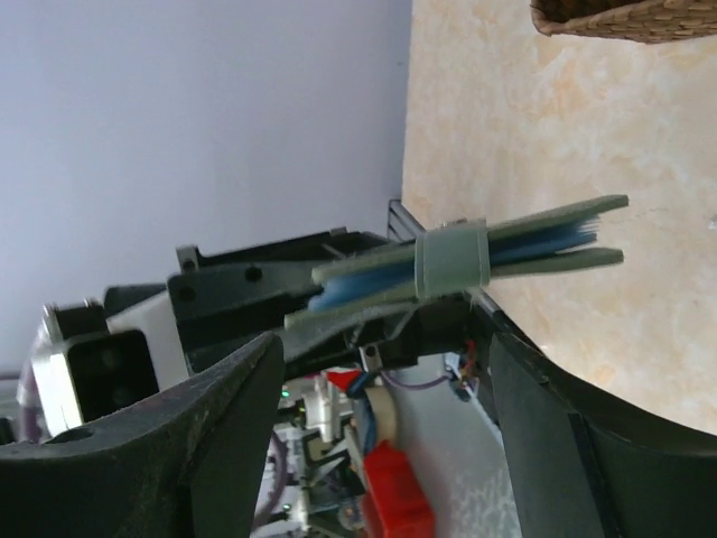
Input: the depth at the surface at (334, 131)? No need to be exact. Tell me briefly.
Output: Roughly 72cm from the viewpoint.
Input: What's the range from the camera to the surface at (151, 112)? No need to be exact. Tell me briefly.
Output: About 66cm from the camera.
Input: How far does the surface at (596, 80) lie from the point of view of this shot? No need to be exact. Tell me briefly.
Output: Maybe 32cm.
Input: distance from camera to the surface at (491, 252)? No need to be exact. Answer in a sentence.
Output: It's about 13cm away.
